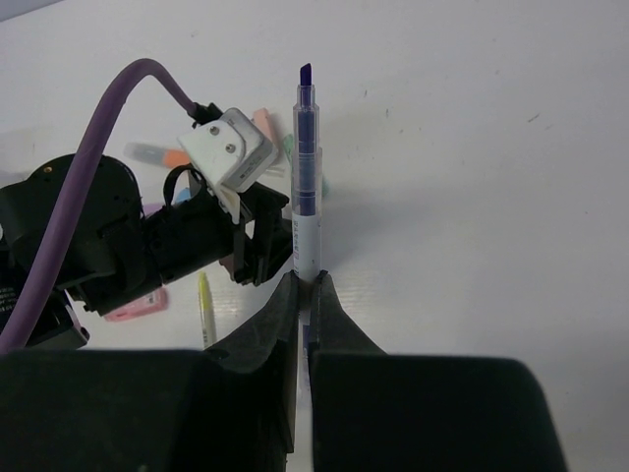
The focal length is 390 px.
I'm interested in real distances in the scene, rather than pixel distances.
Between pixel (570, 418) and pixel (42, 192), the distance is 418 mm.
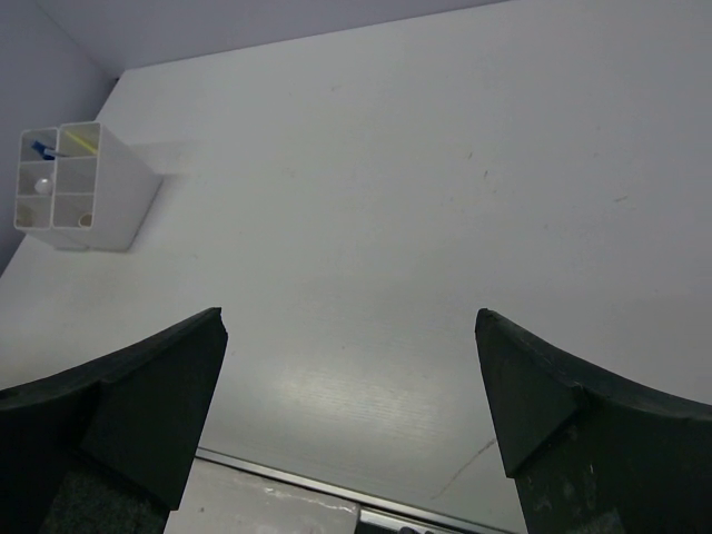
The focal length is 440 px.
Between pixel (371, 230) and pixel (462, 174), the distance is 133 mm.
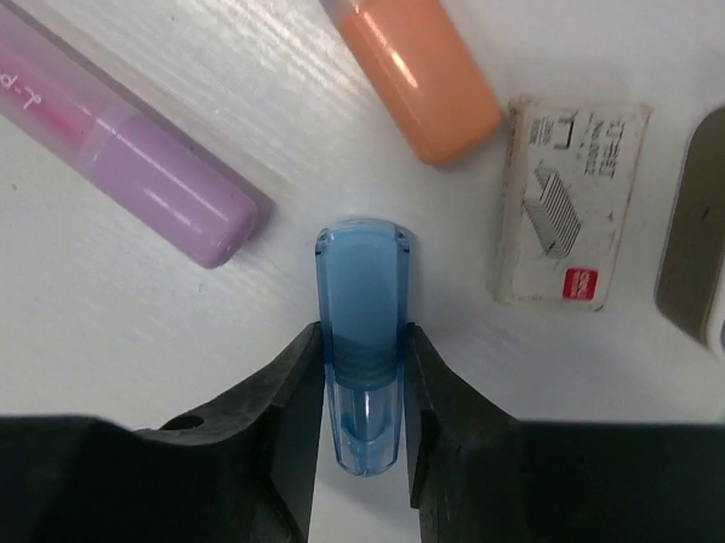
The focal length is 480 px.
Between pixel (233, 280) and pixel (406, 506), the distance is 102 mm.
